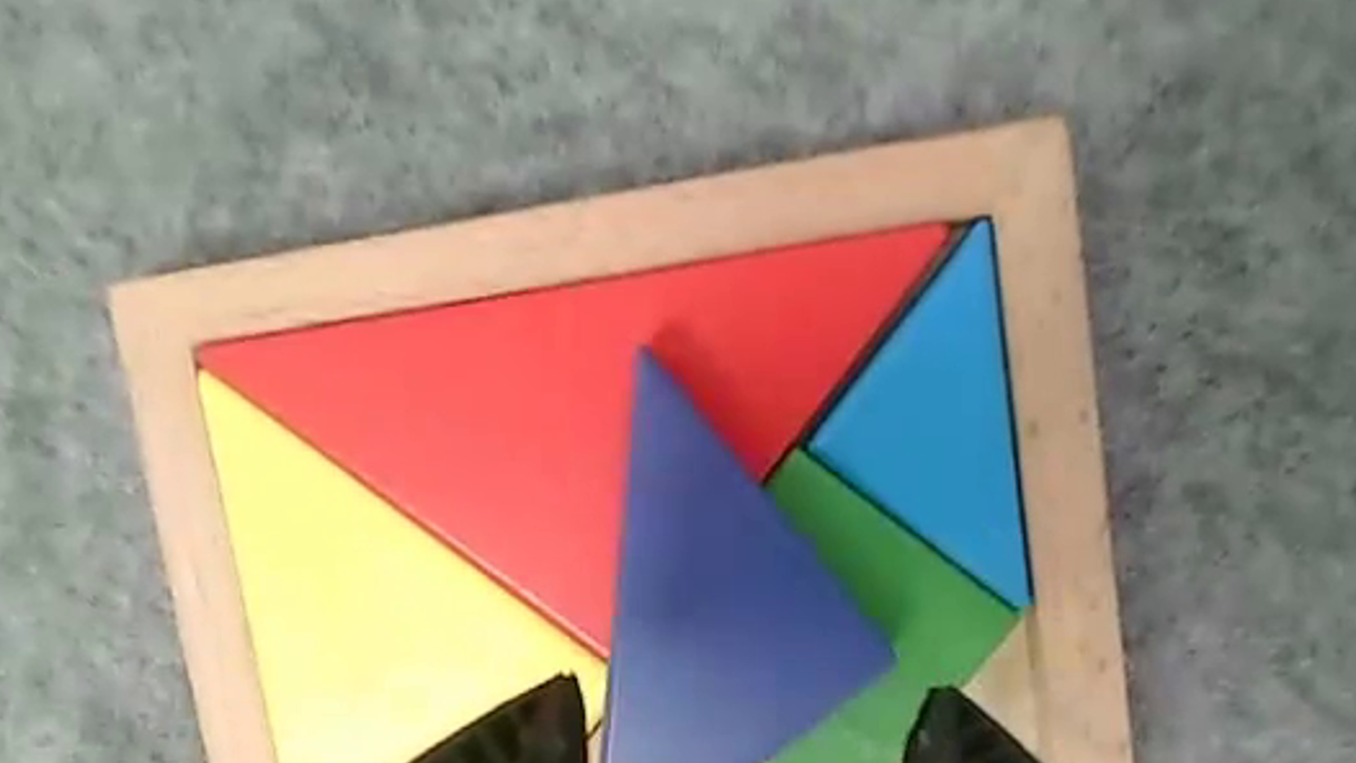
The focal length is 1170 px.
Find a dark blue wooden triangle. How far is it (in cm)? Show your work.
Location: (717, 614)
Opposite edges: (615, 615), (887, 639)
Size in pixels = √((887 − 615)² + (639 − 615)²) = 273 px
True size ≈ 3.5 cm
Distance from the camera = focal length × true size / size in pixels = 1170 × 3.5 / 273 = 15.0 cm
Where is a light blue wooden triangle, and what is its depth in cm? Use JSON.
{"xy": [937, 444], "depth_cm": 14.9}
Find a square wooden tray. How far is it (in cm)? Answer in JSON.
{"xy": [604, 235], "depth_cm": 14.9}
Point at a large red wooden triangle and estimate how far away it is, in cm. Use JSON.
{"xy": [527, 408], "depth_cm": 15.4}
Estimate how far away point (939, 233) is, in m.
0.143
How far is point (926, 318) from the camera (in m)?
0.146
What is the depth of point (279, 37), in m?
0.155
